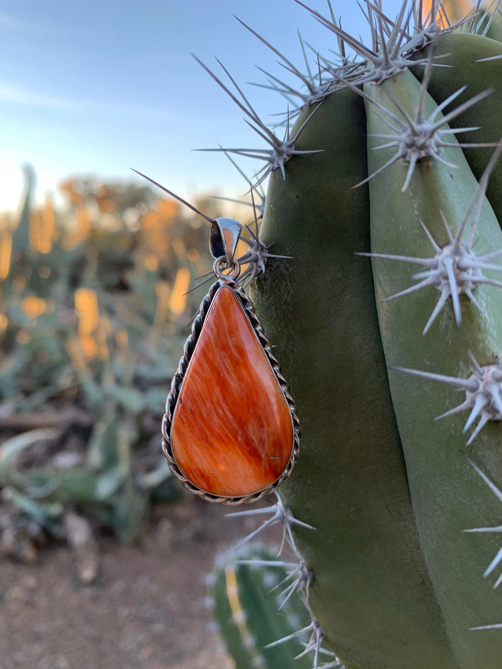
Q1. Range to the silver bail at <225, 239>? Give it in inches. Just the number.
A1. 6.6

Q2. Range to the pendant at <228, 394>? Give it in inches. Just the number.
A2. 6.3

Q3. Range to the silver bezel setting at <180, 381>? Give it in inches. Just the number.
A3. 6.6

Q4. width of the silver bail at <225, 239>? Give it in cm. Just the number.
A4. 0.6

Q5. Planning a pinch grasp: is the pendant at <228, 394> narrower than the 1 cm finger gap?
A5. No

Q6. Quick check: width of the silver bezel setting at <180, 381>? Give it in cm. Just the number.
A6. 2.5

